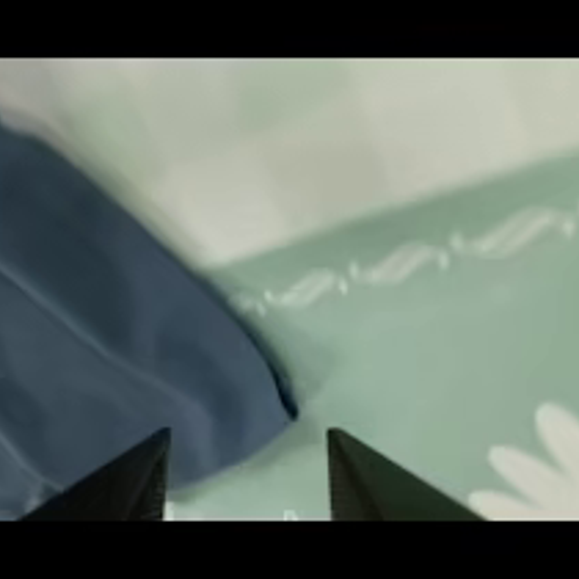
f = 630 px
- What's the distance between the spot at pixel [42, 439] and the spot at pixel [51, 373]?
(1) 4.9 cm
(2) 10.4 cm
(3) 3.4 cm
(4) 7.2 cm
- 1
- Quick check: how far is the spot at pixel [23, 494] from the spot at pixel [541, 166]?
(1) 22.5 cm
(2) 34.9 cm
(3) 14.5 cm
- 2
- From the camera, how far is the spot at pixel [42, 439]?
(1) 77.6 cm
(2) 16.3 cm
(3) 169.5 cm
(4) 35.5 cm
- 4
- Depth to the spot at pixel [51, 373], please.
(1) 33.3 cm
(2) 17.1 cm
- 1
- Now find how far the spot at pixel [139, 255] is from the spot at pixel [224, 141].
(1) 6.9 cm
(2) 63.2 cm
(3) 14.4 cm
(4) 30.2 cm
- 1
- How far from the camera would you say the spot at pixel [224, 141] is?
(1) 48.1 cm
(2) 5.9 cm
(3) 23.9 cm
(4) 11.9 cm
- 3
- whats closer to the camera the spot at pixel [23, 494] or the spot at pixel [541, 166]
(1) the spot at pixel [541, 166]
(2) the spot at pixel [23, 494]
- 1
